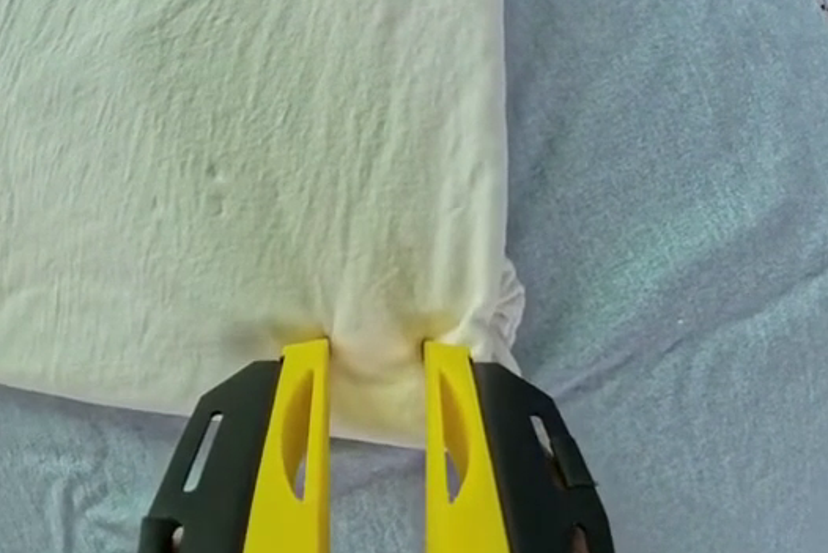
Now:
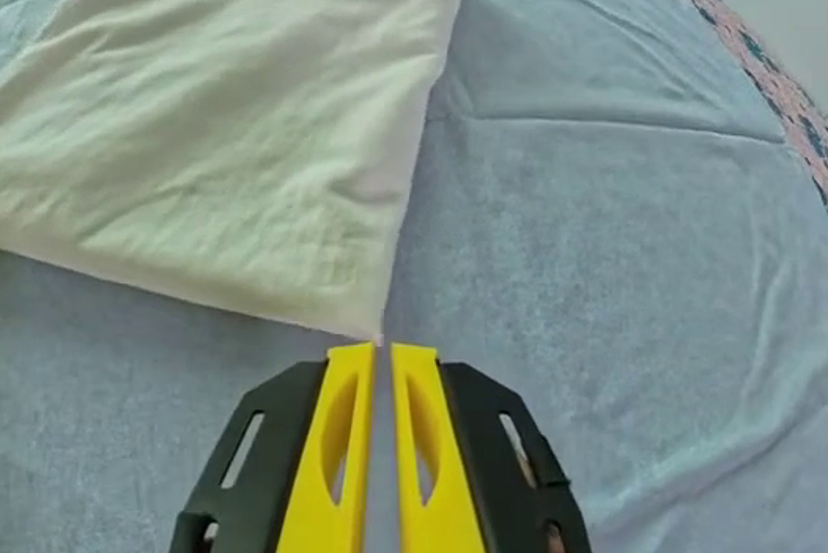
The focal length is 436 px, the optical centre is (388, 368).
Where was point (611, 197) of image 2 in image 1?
[178, 85]
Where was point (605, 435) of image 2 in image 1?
[151, 433]
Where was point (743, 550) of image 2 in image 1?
out of view
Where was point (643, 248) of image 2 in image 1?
[219, 140]
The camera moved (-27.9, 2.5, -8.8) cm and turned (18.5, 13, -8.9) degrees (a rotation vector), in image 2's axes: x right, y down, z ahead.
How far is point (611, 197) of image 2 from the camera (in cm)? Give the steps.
In image 1: (178, 85)
Lens distortion: too large to triangulate
Estimated depth ≈ 27.0 cm
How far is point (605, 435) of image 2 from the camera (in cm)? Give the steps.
In image 1: (151, 433)
Lens distortion: too large to triangulate
Estimated depth ≈ 22.9 cm
